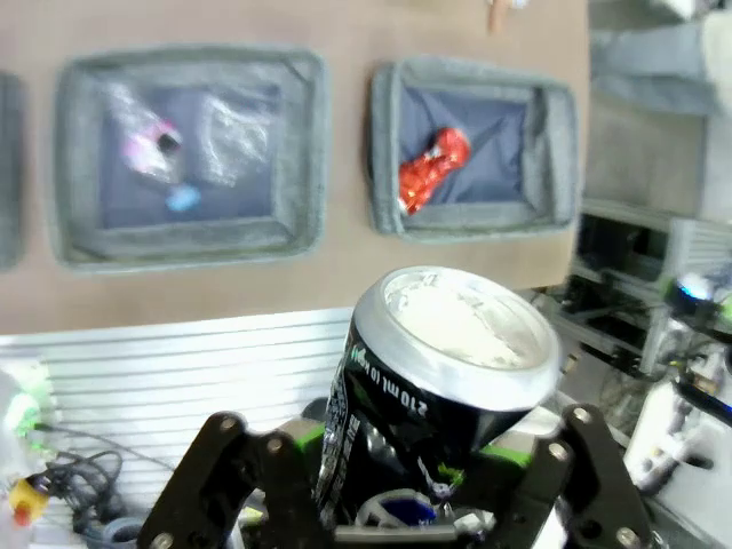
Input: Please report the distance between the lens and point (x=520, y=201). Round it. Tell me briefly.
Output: In this image, the depth of point (x=520, y=201) is roughly 60 cm.
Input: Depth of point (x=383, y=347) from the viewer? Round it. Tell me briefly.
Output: From where the picture was taken, point (x=383, y=347) is about 8 cm away.
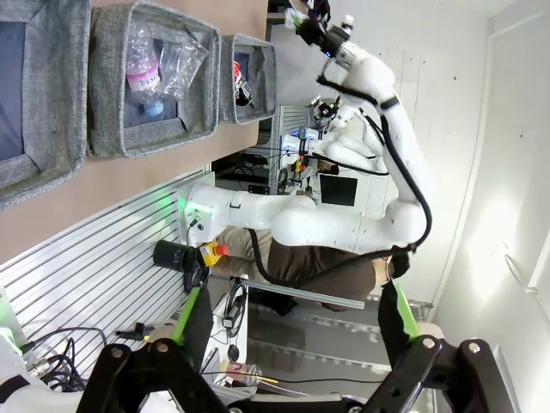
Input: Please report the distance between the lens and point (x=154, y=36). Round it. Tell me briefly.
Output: In this image, the depth of point (x=154, y=36) is roughly 45 cm.
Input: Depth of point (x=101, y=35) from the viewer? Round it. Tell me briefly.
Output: From where the picture was taken, point (x=101, y=35) is about 31 cm away.
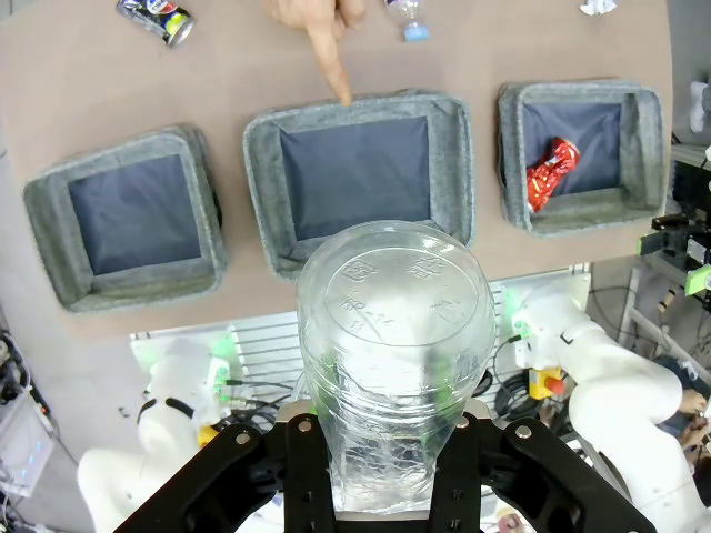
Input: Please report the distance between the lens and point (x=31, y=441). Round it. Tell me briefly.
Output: In this image, the depth of point (x=31, y=441) is roughly 162 cm.
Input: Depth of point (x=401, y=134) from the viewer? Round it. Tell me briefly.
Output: From where the picture was taken, point (x=401, y=134) is about 54 cm away.
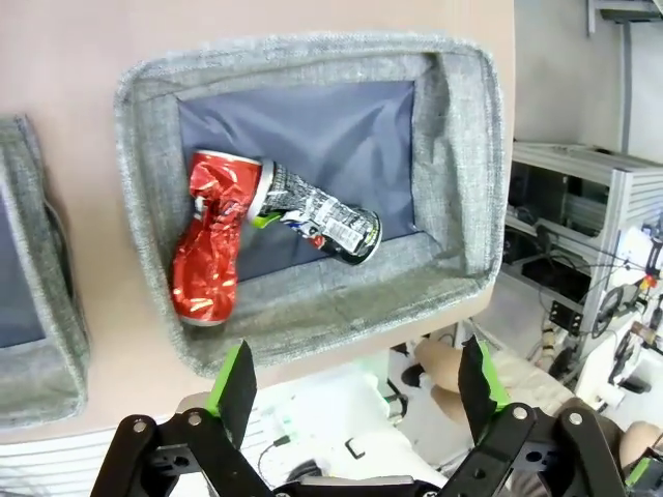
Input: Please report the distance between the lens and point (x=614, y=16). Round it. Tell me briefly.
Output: In this image, the depth of point (x=614, y=16) is roughly 152 cm.
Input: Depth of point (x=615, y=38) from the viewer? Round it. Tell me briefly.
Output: From where the picture was taken, point (x=615, y=38) is about 170 cm away.
